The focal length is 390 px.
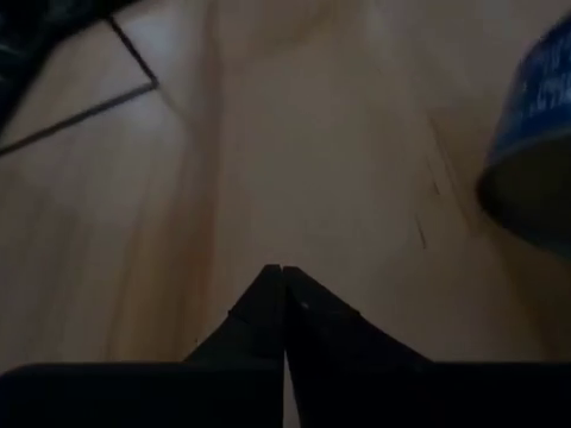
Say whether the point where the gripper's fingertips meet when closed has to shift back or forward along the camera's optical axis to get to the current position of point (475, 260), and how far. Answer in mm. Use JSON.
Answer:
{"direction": "forward", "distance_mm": 27}

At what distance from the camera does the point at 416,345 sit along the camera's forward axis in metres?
0.13

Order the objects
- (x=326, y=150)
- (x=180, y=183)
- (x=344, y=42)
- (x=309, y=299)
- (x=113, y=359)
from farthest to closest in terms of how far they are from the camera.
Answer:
1. (x=344, y=42)
2. (x=180, y=183)
3. (x=326, y=150)
4. (x=113, y=359)
5. (x=309, y=299)

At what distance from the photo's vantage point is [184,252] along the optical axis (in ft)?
0.61

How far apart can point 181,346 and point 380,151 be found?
0.12m

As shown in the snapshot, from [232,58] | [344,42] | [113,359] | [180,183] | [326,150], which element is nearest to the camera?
[113,359]

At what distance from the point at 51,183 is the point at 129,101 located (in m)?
0.09

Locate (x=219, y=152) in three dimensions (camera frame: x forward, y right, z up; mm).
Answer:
(225, -39, 36)

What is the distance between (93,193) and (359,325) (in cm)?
23.1

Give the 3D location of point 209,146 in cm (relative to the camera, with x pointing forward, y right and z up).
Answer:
(23.2, -4.6, 4.1)

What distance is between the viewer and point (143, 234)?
8.13 inches

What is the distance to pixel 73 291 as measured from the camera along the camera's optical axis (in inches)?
7.85

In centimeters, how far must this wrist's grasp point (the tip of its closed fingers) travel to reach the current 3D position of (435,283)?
5.7

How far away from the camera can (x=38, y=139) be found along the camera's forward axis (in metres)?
0.34

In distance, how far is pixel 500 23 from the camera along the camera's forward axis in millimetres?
203

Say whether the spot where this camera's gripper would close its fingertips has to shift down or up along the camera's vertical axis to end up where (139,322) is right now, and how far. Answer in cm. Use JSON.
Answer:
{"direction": "down", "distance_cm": 3.0}

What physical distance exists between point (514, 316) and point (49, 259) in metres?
0.24

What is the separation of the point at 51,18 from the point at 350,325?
0.61 meters

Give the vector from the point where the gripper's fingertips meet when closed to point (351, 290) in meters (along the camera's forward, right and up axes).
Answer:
(0.036, 0.023, -0.009)

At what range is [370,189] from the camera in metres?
0.17

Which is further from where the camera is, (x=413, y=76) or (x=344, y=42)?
(x=344, y=42)

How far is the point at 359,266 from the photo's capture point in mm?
150

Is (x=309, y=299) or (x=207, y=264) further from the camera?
(x=207, y=264)

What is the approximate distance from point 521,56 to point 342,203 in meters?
0.11

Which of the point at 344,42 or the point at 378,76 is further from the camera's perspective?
the point at 344,42

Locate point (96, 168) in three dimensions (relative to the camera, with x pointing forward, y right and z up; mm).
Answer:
(267, -136, 33)

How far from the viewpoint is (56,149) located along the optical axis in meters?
0.31
